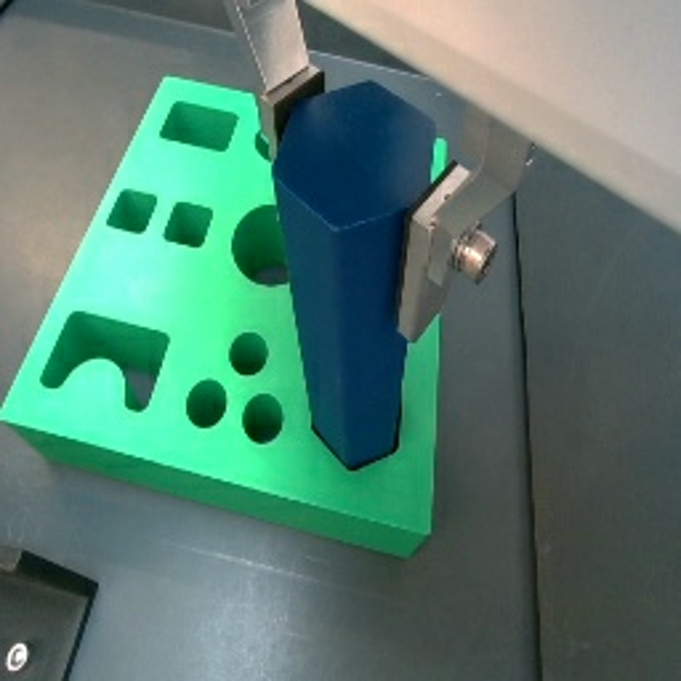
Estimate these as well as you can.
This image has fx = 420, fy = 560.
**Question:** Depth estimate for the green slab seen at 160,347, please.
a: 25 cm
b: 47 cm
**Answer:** a: 25 cm

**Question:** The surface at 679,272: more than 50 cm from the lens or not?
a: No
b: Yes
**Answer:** a: No

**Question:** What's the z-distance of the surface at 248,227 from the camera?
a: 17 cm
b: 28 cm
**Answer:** b: 28 cm

